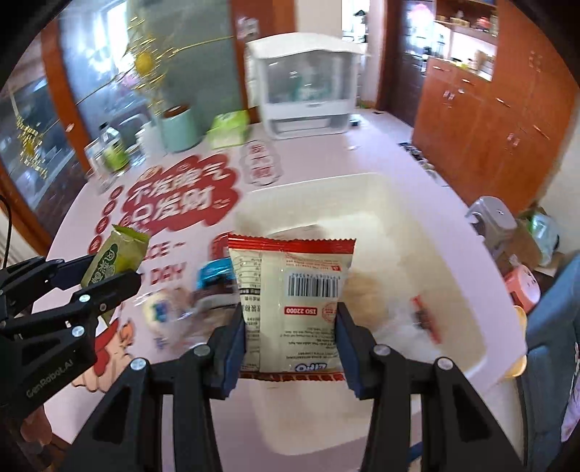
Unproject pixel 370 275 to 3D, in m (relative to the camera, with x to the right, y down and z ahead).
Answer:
(0.117, 0.038, 0.311)

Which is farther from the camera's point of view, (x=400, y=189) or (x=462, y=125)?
(x=462, y=125)

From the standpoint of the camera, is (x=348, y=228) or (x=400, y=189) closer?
(x=348, y=228)

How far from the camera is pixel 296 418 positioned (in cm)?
20.6

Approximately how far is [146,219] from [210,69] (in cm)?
50.5

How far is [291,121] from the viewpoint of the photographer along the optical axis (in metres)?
0.52

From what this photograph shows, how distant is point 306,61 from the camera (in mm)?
397

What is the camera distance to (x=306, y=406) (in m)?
0.21

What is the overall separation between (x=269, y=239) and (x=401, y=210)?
0.25 m

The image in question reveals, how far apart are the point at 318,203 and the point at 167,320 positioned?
278 millimetres

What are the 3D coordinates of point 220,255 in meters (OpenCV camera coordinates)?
(-0.113, 0.008, 0.348)

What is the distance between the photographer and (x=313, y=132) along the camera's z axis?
56.2 cm

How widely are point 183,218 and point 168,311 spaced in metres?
0.21

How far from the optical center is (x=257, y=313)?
0.10 metres

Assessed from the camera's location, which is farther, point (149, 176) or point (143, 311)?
point (149, 176)

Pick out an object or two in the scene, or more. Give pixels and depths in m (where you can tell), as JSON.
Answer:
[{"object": "round wrapped snack", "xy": [160, 312], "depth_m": 0.253}, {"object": "blue packet", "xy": [214, 272], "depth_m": 0.304}, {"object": "white bin", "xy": [428, 225]}, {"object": "red-and-white snack bag", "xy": [294, 309], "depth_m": 0.106}]

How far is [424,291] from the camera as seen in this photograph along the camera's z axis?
26.6 cm

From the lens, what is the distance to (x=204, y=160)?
52.8 centimetres
